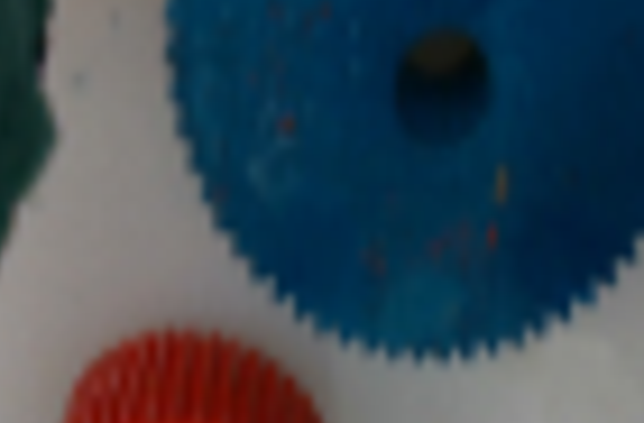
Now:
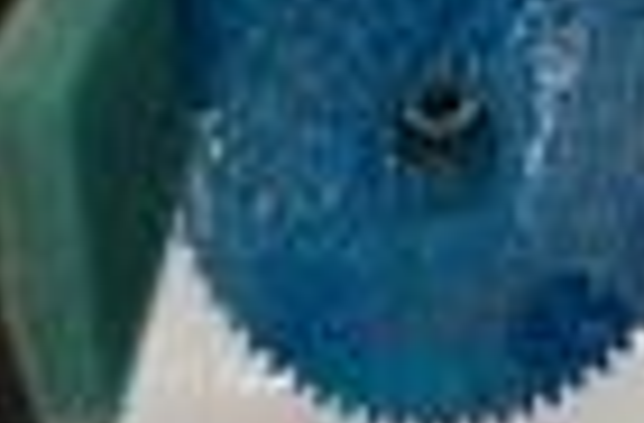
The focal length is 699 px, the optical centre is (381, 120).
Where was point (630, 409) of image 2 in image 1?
out of view
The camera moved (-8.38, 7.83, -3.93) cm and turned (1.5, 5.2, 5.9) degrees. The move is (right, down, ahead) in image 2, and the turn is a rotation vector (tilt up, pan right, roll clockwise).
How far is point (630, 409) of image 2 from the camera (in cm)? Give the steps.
Same point in image 1: out of view, so can't triangulate
Depth by eye ≈ 36.2 cm
